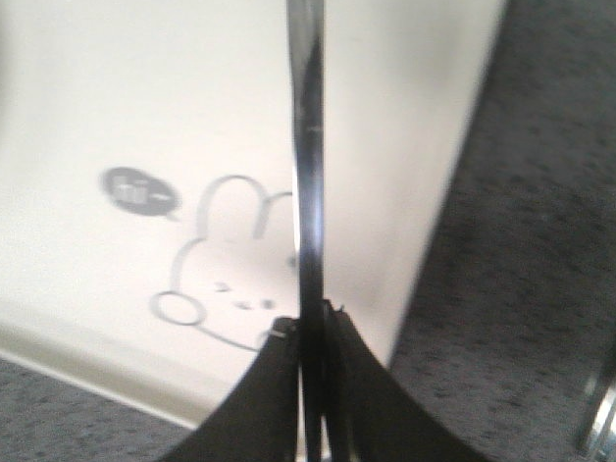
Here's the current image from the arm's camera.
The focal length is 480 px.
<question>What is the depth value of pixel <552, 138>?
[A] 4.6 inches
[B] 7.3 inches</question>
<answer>B</answer>
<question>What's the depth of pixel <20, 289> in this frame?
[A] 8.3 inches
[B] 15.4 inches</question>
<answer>A</answer>
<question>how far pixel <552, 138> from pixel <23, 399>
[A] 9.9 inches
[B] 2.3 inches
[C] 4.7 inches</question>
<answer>A</answer>
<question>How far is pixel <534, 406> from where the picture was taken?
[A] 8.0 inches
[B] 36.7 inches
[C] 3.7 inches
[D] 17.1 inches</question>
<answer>A</answer>
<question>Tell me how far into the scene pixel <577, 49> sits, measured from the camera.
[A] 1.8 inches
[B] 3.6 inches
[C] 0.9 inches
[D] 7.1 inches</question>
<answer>D</answer>
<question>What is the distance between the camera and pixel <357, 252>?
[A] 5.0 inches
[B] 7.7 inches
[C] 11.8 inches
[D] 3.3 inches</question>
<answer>B</answer>
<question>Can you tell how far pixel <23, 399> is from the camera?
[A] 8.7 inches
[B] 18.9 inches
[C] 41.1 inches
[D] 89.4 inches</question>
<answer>A</answer>
